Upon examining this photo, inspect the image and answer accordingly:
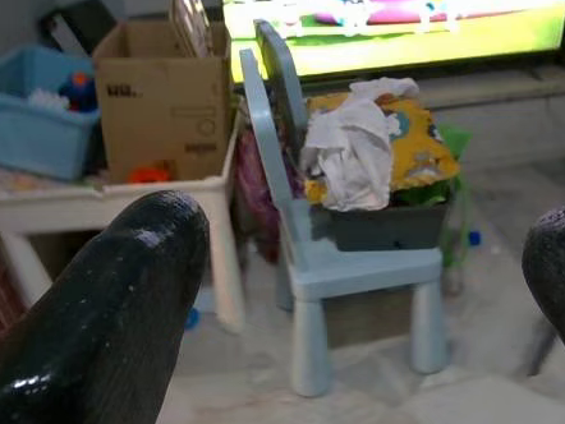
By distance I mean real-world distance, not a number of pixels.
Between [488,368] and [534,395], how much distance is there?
0.100 meters

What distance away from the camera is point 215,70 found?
3.384 ft

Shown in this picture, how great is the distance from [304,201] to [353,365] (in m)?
0.365

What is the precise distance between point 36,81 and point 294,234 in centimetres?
76.1

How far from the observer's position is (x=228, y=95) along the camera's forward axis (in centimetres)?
109.1

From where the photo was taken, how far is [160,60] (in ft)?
3.330

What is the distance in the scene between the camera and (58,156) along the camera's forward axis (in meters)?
1.105

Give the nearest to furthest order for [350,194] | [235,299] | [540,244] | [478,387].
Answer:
[540,244], [350,194], [478,387], [235,299]

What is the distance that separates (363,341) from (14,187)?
790 mm

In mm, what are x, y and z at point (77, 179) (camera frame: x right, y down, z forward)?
(-430, -71, 1144)

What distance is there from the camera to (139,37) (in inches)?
49.41

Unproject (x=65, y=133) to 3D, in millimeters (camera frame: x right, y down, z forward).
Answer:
(-430, -159, 1078)

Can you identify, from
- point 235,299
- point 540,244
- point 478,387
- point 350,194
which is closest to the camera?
point 540,244

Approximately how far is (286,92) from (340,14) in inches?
26.13

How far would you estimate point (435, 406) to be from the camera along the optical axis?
3.342ft

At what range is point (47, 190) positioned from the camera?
3.386 feet

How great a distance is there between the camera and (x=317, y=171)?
94.3 centimetres

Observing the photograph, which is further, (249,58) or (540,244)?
(249,58)

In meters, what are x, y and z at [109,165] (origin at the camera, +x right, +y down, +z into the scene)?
(-0.352, -0.097, 1.105)

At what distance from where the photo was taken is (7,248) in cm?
110.3

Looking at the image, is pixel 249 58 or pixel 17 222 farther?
pixel 17 222

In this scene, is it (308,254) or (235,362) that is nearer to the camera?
(308,254)

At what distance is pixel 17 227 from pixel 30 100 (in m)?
0.261
